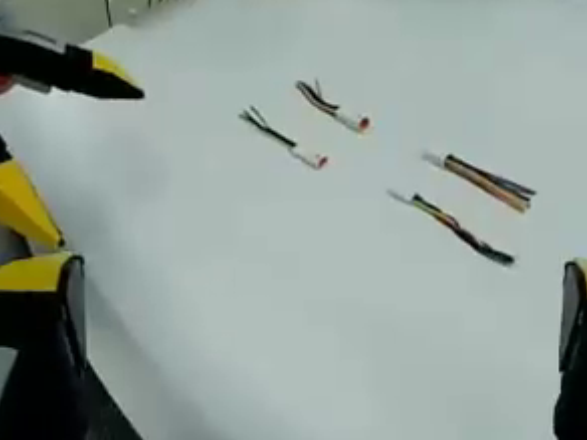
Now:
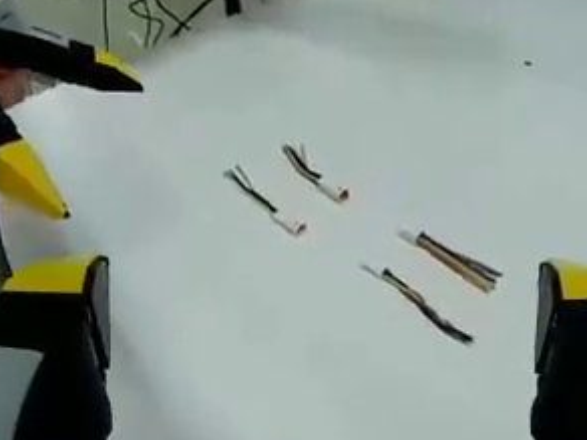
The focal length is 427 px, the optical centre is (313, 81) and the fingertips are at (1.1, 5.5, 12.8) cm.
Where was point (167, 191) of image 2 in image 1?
[179, 141]
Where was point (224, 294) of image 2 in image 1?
[245, 235]
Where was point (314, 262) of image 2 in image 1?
[337, 191]
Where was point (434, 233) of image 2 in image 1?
[460, 155]
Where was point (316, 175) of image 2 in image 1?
[333, 107]
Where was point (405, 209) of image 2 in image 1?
[428, 133]
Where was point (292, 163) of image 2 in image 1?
[307, 98]
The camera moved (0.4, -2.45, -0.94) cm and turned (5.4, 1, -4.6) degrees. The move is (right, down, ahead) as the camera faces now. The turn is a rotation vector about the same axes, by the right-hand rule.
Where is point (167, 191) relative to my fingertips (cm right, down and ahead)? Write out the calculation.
Same point in image 1: (179, 141)
Lens distortion: too large to triangulate
Estimated depth ≈ 34.5 cm
Right of the camera ≈ -12.6 cm
Down from the camera ≈ 9.6 cm
From the fingertips = (right, down, depth) - fingertips = (-12.6, 9.6, 34.5) - (1.1, 5.5, 12.8) = (-13.7, 4.1, 21.7) cm
If I closed now, would that point be between the fingertips? no
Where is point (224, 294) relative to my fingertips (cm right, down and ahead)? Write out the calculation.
Same point in image 1: (245, 235)
Lens distortion: too large to triangulate
Estimated depth ≈ 25.0 cm
Right of the camera ≈ -5.9 cm
Down from the camera ≈ 14.0 cm
From the fingertips = (right, down, depth) - fingertips = (-5.9, 14.0, 25.0) - (1.1, 5.5, 12.8) = (-7.0, 8.5, 12.2) cm
If I closed now, would that point be between the fingertips? no
